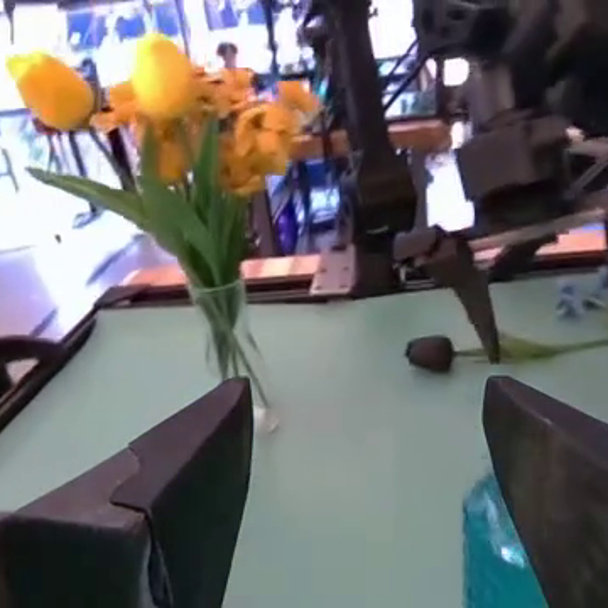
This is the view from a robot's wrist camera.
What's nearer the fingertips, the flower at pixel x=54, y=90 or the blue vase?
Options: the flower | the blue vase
the blue vase

